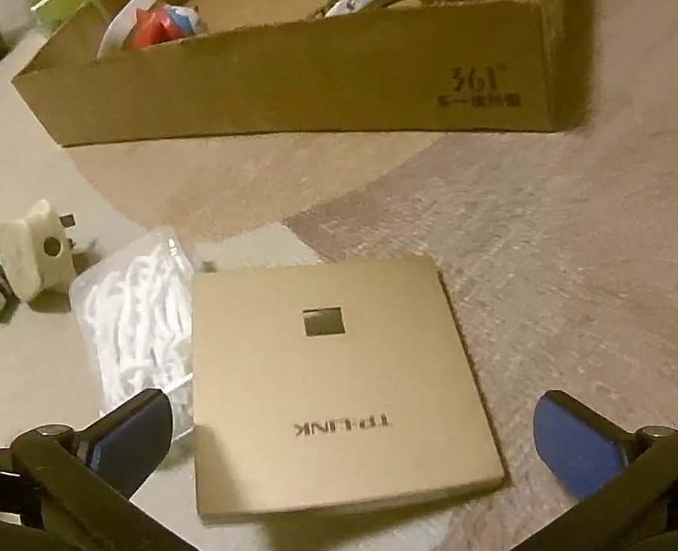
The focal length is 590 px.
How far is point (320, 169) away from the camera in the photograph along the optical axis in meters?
0.277

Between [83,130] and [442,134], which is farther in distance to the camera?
[83,130]

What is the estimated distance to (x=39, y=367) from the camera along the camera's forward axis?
0.259 metres

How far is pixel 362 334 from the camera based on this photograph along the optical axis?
19.3 cm

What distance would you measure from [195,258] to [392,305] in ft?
0.356

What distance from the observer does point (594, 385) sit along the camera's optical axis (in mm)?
172

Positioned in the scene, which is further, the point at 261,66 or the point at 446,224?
the point at 261,66

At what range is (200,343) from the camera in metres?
0.186

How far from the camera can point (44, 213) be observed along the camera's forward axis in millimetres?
263

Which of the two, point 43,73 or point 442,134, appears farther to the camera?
point 43,73

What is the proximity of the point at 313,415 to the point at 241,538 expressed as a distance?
0.172 ft

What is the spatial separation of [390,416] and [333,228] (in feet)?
0.333

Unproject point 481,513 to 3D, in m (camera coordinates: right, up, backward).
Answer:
(0.041, -0.070, -0.161)

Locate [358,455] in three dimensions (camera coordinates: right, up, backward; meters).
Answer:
(0.005, -0.051, -0.163)

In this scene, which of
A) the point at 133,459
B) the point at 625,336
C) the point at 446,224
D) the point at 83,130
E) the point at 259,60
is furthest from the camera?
the point at 83,130

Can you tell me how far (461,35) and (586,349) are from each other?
0.129 meters

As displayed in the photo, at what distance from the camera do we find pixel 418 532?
0.164 metres

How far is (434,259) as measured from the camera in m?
0.224

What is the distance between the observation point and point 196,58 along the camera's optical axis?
0.896 feet

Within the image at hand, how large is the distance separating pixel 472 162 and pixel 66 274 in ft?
0.648

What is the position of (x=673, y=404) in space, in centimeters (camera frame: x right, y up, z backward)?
(10.1, -4.0, -15.8)

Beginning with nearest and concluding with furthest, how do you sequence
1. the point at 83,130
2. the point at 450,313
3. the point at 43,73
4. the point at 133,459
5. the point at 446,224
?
the point at 133,459 < the point at 450,313 < the point at 446,224 < the point at 43,73 < the point at 83,130
